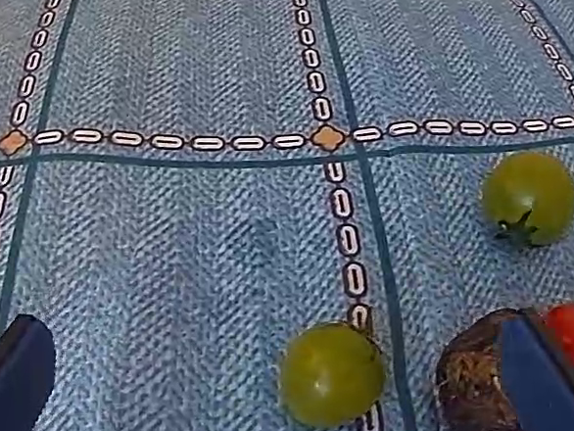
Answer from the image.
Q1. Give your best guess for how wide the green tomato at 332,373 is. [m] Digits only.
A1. 0.029

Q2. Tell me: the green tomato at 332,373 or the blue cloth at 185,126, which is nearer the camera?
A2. green tomato

